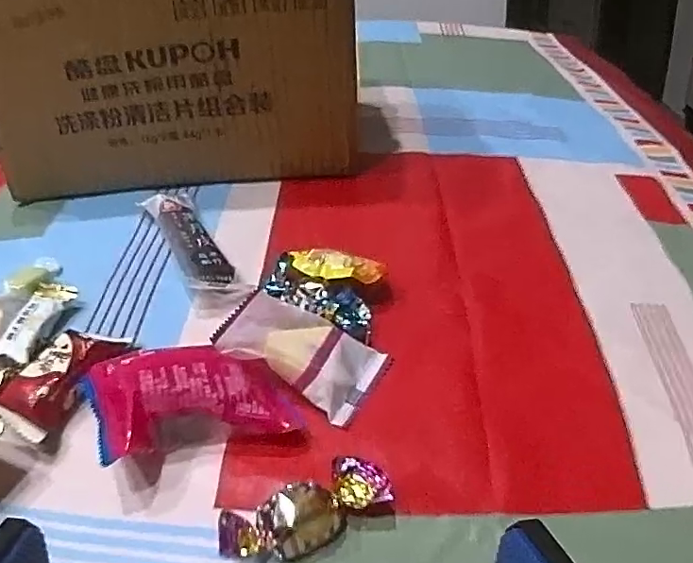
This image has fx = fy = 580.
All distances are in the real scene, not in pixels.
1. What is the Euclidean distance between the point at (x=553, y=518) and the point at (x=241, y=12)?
about 27.9 cm
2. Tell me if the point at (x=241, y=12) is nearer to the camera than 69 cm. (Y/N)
Y
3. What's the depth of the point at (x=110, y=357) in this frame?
about 23.0 cm
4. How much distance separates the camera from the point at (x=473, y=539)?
about 17.5 cm
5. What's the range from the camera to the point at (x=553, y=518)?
about 18.1 cm
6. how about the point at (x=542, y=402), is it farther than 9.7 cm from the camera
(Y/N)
Y
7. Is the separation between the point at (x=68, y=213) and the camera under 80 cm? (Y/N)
Y
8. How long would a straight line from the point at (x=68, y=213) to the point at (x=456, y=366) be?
about 25.8 cm
